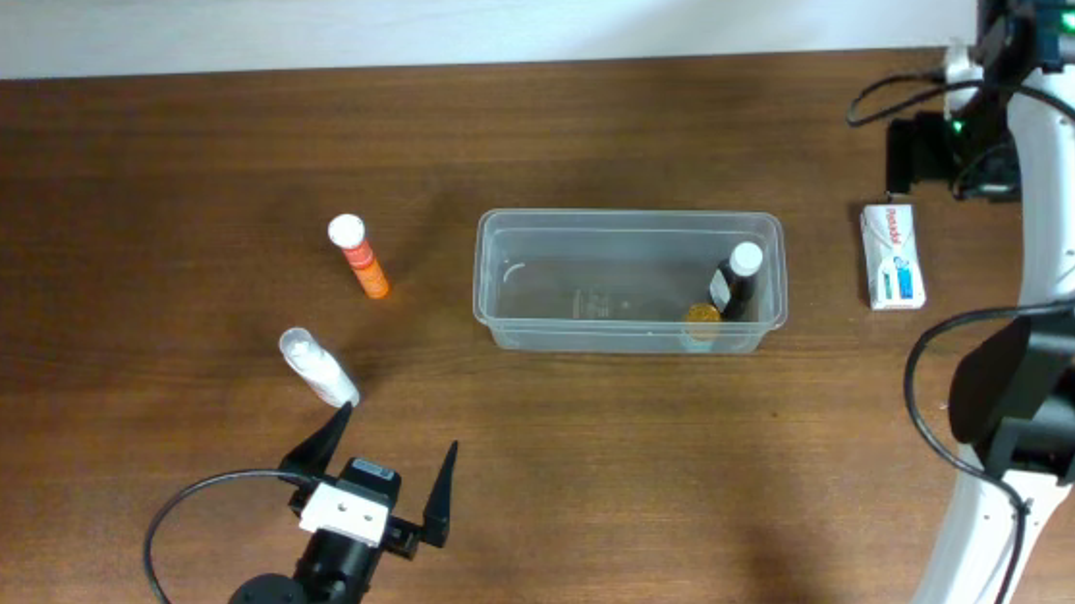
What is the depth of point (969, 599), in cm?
63.9
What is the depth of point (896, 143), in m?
0.799
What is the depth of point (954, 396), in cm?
62.1
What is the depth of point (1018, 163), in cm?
76.9
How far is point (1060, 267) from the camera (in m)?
0.540
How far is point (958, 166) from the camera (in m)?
0.761
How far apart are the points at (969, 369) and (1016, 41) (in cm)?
23.0
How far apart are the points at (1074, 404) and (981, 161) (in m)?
0.255
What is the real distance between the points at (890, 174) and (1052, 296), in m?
0.291
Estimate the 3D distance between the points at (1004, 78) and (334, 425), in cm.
58.2
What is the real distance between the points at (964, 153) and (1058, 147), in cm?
17.5
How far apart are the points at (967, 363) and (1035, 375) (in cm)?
7.2
